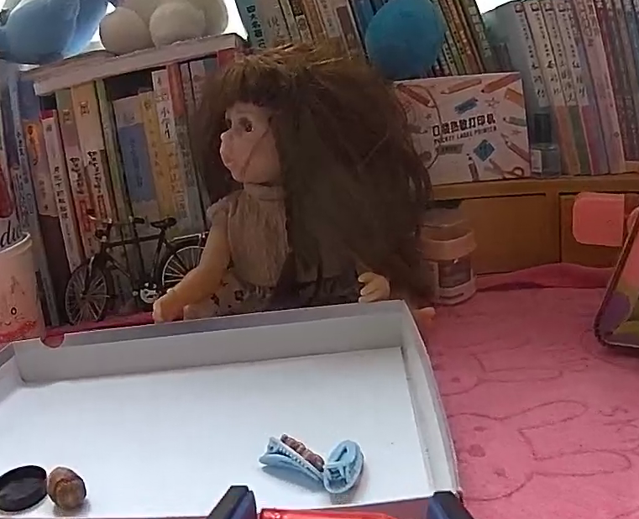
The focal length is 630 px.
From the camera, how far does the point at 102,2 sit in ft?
2.077

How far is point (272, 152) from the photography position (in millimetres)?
455

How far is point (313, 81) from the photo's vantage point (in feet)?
1.420

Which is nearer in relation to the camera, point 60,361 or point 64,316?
point 60,361

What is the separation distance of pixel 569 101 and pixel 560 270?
0.521ft

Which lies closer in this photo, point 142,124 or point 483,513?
point 483,513

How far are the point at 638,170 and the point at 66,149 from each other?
21.94 inches

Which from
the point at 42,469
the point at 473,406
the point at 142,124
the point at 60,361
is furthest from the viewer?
the point at 142,124

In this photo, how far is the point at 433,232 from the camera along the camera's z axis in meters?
0.493

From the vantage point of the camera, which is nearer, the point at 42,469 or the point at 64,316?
the point at 42,469

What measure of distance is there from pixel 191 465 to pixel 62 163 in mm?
385

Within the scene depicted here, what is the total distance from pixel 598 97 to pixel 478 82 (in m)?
0.121

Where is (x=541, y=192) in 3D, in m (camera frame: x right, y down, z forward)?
(0.196, -0.064, 0.536)

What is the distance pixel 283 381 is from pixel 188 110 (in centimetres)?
29.9

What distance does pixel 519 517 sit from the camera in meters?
0.239

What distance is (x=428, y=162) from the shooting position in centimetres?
54.6

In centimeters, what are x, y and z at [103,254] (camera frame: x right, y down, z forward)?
(-20.7, -0.9, 58.1)

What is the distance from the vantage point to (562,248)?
541 millimetres

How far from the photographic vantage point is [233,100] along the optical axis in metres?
0.457

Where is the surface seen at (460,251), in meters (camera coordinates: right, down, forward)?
(0.114, -0.008, 0.500)

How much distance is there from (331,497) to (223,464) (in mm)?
66

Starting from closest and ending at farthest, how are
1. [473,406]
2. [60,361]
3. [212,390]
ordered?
[473,406] < [212,390] < [60,361]

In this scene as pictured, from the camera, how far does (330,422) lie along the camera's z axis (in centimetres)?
33.6
